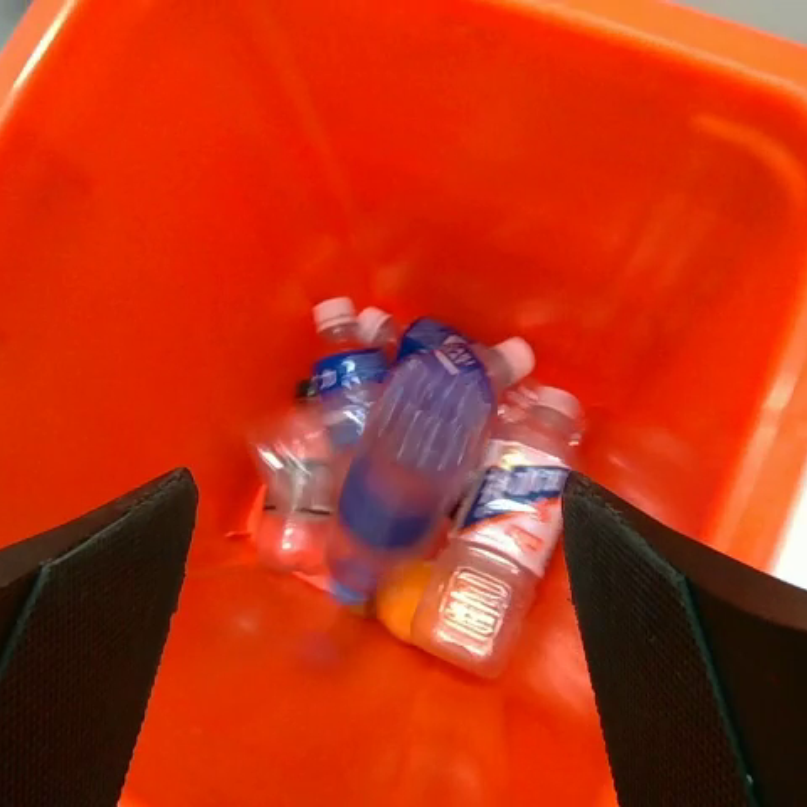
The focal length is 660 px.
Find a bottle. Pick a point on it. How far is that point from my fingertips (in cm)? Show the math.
Where the fingertips would meet: at (376, 486), depth ~ 14.9 cm
Bottle: at (491, 564), depth ~ 39.8 cm
Ahead = object depth - fingertip depth = 39.8 - 14.9 = 24.9 cm
Right of the fingertips ~ 5.9 cm
Down from the fingertips ~ 7.4 cm
Straight-line distance = sqrt(ahead**2 + right**2 + down**2) = sqrt(24.9**2 + 5.9**2 + 7.4**2) = 26.6 cm
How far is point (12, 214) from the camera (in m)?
0.248
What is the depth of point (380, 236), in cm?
43.3
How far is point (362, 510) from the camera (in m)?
0.384
